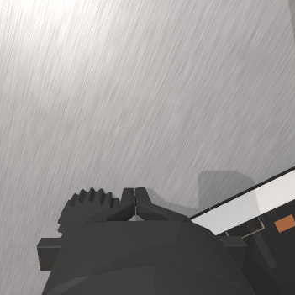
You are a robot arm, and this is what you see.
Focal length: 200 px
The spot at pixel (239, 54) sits 0.132 m from the camera.
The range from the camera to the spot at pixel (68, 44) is 0.119 m.
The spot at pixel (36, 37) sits 0.116 m from the camera.
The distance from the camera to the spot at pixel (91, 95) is 0.129 m.
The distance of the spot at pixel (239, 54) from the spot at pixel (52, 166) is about 0.147 m.
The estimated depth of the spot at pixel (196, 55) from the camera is 0.129 m.
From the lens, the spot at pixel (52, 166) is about 0.140 m away.
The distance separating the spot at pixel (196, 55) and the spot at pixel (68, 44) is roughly 0.080 m.
